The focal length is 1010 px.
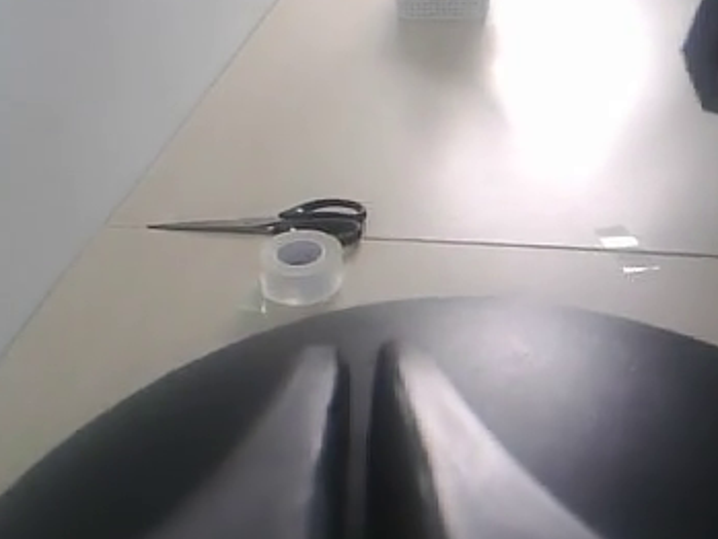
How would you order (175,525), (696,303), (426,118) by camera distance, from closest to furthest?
(175,525) → (696,303) → (426,118)

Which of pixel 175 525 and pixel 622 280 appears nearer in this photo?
pixel 175 525

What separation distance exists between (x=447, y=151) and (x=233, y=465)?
801mm

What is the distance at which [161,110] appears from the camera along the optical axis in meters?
0.89

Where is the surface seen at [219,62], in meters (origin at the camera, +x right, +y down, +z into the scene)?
(-0.143, -0.212, 1.024)

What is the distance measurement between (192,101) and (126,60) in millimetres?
154

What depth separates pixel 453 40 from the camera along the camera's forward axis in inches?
42.56

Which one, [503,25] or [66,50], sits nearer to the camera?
[66,50]

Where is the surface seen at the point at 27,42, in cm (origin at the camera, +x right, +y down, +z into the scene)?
(-22.0, -15.1, 66.7)

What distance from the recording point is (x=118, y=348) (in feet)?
2.26

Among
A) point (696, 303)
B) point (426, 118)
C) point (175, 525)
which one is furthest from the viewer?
point (426, 118)

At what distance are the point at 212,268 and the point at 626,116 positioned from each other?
1.315ft

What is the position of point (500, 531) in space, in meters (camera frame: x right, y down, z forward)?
(0.011, 0.020, 0.078)

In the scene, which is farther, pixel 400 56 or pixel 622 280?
pixel 400 56

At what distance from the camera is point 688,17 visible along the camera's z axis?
106.6 centimetres

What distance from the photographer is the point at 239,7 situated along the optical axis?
1.07 meters

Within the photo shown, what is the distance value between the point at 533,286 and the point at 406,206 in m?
0.15

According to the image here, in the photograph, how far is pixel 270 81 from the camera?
1.02 m

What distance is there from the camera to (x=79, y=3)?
0.72 meters

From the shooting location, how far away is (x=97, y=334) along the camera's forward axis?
70.5cm

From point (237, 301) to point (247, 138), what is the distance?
24.9 cm

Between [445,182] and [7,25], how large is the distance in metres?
0.36

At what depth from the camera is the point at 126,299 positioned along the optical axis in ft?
2.41
